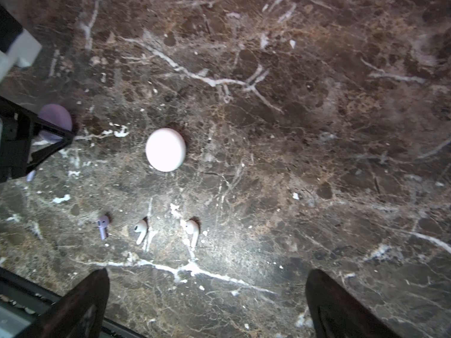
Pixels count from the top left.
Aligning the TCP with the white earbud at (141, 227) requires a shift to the left.
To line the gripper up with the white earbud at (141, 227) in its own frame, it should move 3.5 inches left and 4.0 inches down.
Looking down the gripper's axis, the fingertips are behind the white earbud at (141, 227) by 5.6 inches.
